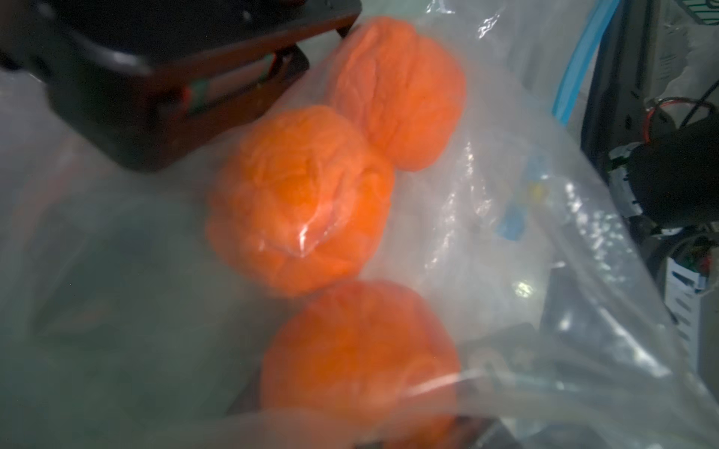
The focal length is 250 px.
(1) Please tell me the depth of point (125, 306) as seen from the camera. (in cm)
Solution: Around 11.5 cm
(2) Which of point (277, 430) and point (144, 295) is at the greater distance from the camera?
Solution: Point (144, 295)
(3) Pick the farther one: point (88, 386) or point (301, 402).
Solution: Point (88, 386)
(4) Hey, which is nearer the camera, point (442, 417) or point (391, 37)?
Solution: Point (442, 417)
